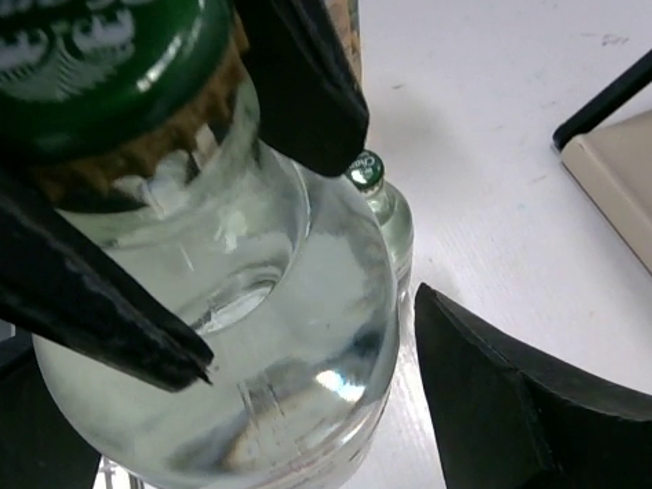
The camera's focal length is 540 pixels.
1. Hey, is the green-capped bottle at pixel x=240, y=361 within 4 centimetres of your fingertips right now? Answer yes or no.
No
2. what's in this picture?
a close-up from a gripper camera shows clear glass bottles with green caps on a white surface, with black gripper fingers around the nearest one.
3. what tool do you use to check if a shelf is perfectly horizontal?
a spirit level
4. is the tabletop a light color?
yes, it's white
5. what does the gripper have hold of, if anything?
it seems to be gripping the neck of a clear glass bottle with a green cap.
